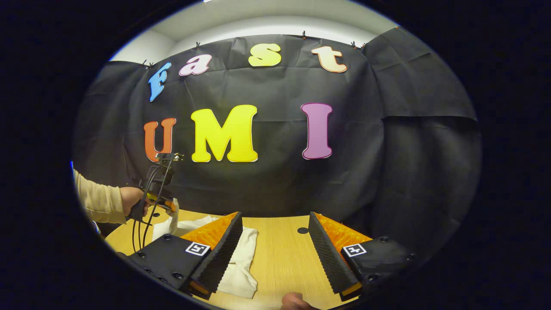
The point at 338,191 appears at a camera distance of 0.870m.
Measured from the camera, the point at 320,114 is 0.820m away.
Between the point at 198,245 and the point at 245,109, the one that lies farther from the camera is the point at 245,109.
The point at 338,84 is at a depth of 0.803m.
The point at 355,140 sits 0.829m from the camera.
